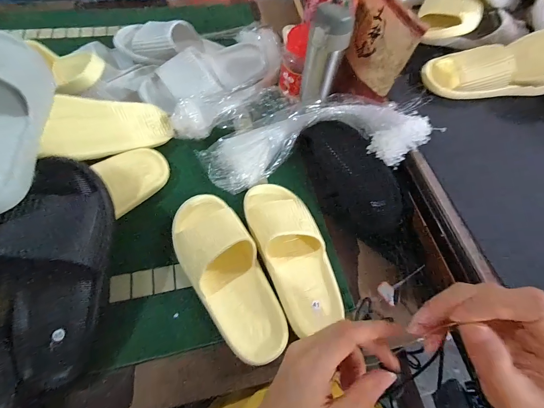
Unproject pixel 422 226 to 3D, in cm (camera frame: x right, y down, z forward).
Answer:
(24.3, 3.7, 44.0)

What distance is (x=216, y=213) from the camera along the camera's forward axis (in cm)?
42.4

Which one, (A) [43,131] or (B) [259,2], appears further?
(B) [259,2]

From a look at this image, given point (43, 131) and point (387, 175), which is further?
point (387, 175)

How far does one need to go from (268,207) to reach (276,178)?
105mm

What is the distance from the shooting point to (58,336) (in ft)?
1.11

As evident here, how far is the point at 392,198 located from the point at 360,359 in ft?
0.99

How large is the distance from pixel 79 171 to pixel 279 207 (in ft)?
0.94

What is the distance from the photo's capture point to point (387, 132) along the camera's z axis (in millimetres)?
419

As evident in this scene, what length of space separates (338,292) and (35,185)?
0.43m

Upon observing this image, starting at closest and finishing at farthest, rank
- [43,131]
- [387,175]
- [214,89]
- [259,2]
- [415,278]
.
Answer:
[43,131] → [415,278] → [387,175] → [214,89] → [259,2]

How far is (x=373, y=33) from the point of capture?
0.44 m

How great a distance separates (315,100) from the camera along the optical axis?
0.52 m

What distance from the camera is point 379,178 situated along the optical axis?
48.2 cm

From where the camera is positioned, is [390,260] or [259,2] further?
[259,2]

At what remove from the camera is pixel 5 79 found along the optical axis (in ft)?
1.13

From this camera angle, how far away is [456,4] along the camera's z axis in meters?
0.52

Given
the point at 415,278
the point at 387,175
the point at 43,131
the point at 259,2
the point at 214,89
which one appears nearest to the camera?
the point at 43,131

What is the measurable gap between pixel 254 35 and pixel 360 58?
11.87 inches

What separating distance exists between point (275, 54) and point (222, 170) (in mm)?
340

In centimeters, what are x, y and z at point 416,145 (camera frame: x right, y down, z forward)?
(22.7, -9.2, 42.8)

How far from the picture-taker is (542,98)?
1.700ft

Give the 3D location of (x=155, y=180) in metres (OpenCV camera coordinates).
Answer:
(-0.208, -0.041, 0.488)
